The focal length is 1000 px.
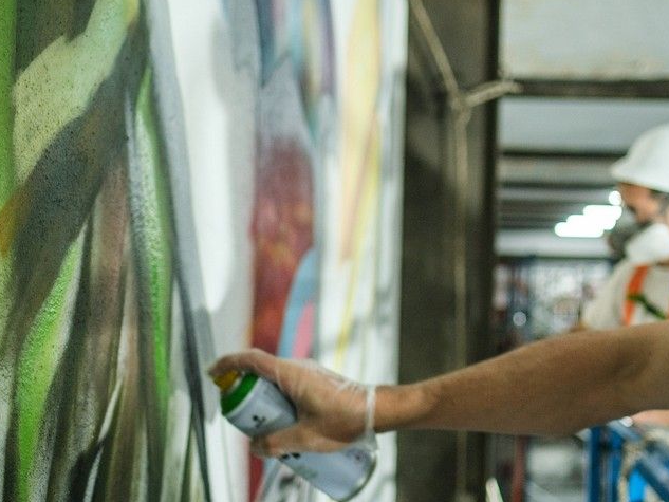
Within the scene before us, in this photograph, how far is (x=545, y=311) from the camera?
66.1 ft

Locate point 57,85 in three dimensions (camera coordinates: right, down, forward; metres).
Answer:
(-0.26, -0.16, 1.00)

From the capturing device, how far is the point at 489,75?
13.5ft

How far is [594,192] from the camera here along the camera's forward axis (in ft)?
42.6

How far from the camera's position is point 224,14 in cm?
152

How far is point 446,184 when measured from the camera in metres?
4.10

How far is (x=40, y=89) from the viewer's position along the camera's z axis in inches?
38.1

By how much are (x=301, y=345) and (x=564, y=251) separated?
776 inches

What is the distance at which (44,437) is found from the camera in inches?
39.2

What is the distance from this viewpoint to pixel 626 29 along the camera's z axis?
6138 millimetres

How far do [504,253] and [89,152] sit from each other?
2010cm

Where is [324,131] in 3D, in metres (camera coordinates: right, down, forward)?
(-0.02, -0.27, 2.29)

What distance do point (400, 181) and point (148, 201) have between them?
271cm

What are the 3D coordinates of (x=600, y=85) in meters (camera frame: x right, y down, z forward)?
(1.48, -0.92, 5.46)

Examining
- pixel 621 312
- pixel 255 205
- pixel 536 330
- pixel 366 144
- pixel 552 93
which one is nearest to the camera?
pixel 255 205

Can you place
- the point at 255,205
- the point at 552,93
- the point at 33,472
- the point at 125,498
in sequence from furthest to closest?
the point at 552,93 → the point at 255,205 → the point at 125,498 → the point at 33,472

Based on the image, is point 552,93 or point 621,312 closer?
point 621,312

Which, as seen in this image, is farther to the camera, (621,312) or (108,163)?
(621,312)

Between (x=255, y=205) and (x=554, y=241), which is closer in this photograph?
(x=255, y=205)

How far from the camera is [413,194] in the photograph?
4062 millimetres

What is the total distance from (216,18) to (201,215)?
29 centimetres

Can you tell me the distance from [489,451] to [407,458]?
2.52 ft

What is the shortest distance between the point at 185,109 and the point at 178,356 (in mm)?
332
